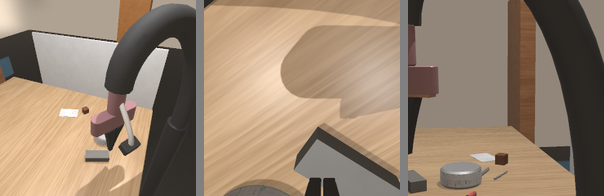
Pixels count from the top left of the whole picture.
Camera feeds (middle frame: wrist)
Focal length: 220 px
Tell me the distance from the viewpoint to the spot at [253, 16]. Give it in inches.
6.1 in.

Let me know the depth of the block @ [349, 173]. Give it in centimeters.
15.9 cm.

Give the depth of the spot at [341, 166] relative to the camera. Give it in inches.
6.2 in.

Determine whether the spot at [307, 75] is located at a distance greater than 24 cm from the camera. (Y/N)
N.

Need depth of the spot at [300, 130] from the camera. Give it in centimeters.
17.6 cm.

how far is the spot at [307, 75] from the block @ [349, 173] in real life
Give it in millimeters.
80 mm.

